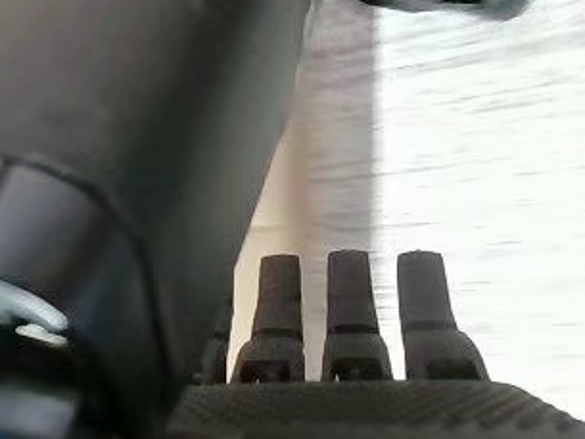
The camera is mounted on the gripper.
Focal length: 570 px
**Question:** Give me the depth of the spot at pixel (317, 129).
**Answer:** 70.2 cm

**Question:** At what distance from the camera does the spot at pixel (361, 119) appear?
**Answer:** 68.9 cm

**Question:** Where along the depth axis is the spot at pixel (323, 146), counting from the camera?
**Answer:** 70.7 cm

**Question:** Find out if the spot at pixel (524, 119) is farther than 40 cm from the camera
True or false?
**Answer:** true

**Question:** Work out how far the spot at pixel (488, 238) is from the camera's viewpoint.
**Answer:** 68.2 cm

**Question:** Are the camera and the spot at pixel (428, 227) separated by more than 46 cm? True or false?
**Answer:** true

